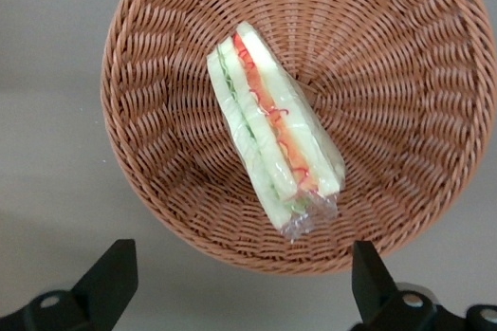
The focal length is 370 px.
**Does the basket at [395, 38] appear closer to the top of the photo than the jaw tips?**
Yes.

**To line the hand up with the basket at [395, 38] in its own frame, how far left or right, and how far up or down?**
The in-plane displacement from the gripper axis to the basket at [395, 38] amounts to 4 inches to the right and 4 inches up.

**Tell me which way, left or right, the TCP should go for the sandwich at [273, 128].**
To bring the tool in line with the sandwich at [273, 128], nudge it right.

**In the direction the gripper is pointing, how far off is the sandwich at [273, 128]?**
To be level with the sandwich at [273, 128], the gripper must still advance 3 inches.

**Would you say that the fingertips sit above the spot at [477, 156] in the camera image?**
No.

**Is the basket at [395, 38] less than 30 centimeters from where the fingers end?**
yes

